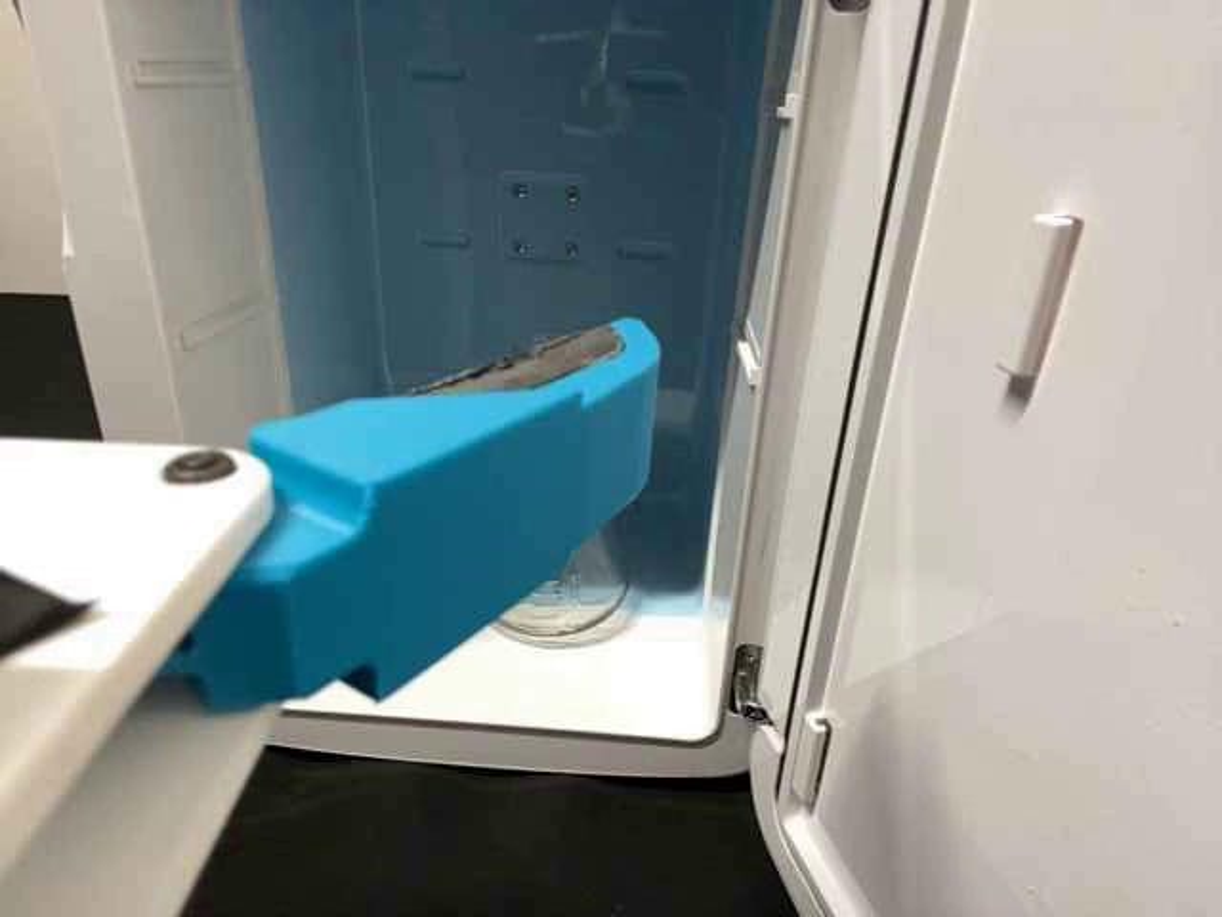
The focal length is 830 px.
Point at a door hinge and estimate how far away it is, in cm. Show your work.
Pixel: (749, 658)
Edge pixels: (742, 644), (750, 718)
Size in the image = sqrt((750 - 742)**2 + (718 - 644)**2) = 74 px
Real size ~ 2.8 cm
Distance from the camera = focal length * real size / size in the image = 830 * 2.8 / 74 = 31.4 cm
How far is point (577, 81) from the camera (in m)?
0.434
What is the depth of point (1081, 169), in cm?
17.2
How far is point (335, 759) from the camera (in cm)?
37.4
